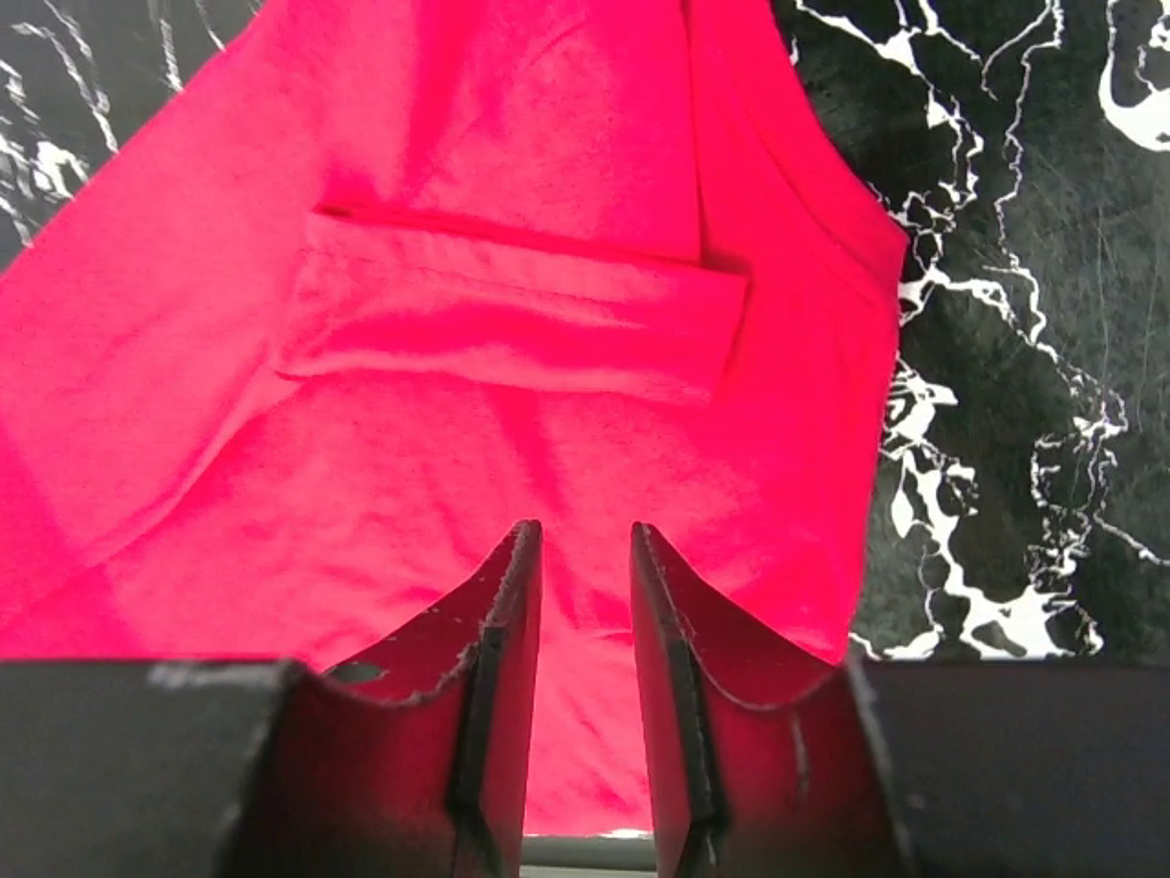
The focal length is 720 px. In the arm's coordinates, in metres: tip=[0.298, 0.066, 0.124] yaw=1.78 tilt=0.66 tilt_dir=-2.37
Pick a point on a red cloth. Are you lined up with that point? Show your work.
Red cloth: pixel (448, 269)
Where the gripper would land if lowered straight down: (707, 409)
Gap right in the picture ≈ -0.094 m
Gap up in the picture ≈ 0.043 m
Picture right, in the arm's axes = (cos(yaw), sin(yaw)) = (cos(1.78), sin(1.78)) = (-0.208, 0.978)
Picture up, in the arm's axes = (-sin(yaw), cos(yaw)) = (-0.978, -0.208)
Move = gap right * picture right + gap up * picture up = -0.094 * (-0.208, 0.978) + 0.043 * (-0.978, -0.208) = (-0.023, -0.101) m
Goal = tip + move = (0.298, 0.066) + (-0.023, -0.101) = (0.275, -0.035) m
Distance to move = sqrt((-0.023)^2 + (-0.101)^2) = 0.104 m
Lined up (within 0.02 m)? 0.104 >= 0.02, so no
